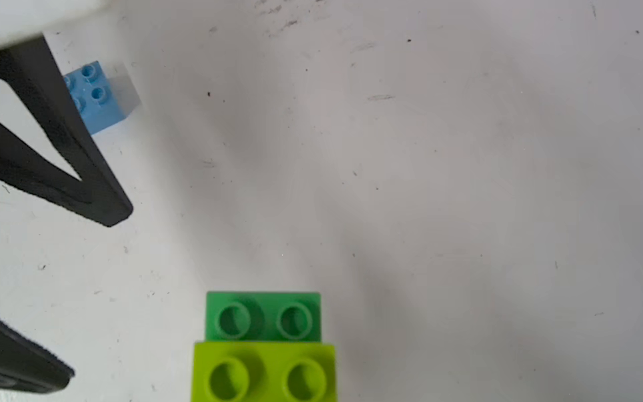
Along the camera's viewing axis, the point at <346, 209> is 10.8in out.
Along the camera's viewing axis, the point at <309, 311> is 3.7in out.
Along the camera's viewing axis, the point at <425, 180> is 11.4in out.
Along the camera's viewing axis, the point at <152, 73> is 11.2in out.
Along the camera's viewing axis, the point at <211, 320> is 3.6in out.
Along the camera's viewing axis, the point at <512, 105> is 12.3in out.
